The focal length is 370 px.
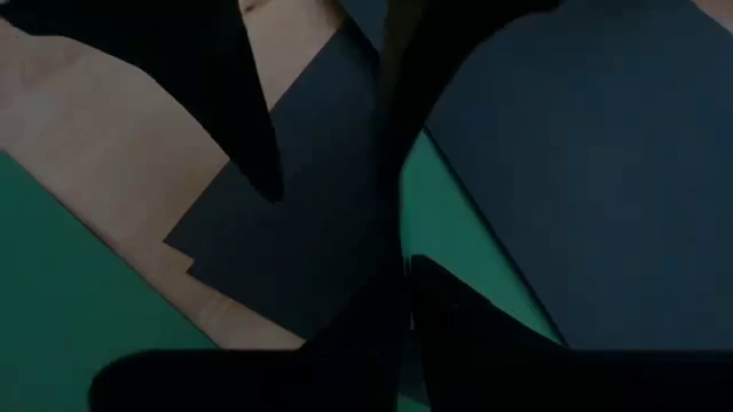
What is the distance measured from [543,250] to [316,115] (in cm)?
11.7

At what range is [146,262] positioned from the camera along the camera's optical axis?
0.138 metres

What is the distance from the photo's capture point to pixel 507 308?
14.4cm

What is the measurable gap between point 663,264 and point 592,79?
0.341ft

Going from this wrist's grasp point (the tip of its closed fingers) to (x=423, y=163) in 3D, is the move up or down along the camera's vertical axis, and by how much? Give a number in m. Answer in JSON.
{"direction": "up", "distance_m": 0.038}

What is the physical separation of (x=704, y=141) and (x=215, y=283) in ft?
0.817

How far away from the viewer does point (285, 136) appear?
167 mm

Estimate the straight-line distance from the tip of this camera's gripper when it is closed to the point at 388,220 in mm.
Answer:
47

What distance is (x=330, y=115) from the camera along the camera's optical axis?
0.174 meters

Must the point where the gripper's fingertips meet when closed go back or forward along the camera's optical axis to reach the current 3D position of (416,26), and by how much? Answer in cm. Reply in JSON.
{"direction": "back", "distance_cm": 3.1}

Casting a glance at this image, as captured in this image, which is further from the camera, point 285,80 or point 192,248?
point 285,80

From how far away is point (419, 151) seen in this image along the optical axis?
0.555ft

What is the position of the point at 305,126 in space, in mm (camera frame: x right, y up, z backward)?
(-28, 37, -171)

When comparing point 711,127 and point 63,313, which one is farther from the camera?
point 711,127

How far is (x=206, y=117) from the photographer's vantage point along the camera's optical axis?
92mm

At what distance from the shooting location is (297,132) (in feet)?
0.553

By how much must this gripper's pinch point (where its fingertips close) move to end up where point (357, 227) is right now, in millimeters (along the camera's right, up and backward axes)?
(-14, 10, -43)

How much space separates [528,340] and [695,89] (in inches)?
9.30

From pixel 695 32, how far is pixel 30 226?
1.185 feet

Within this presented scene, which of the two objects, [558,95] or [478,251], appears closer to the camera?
[478,251]

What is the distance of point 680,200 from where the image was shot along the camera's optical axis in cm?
17.7

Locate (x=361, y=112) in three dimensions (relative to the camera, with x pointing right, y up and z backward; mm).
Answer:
(-3, 45, -176)

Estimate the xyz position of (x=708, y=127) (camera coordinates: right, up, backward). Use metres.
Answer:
(0.184, 0.043, -0.198)

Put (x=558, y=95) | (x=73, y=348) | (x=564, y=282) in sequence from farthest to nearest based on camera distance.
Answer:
(x=558, y=95)
(x=564, y=282)
(x=73, y=348)

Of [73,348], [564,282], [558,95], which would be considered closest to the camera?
[73,348]

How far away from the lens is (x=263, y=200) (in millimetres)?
154

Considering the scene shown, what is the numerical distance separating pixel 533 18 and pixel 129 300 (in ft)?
0.807
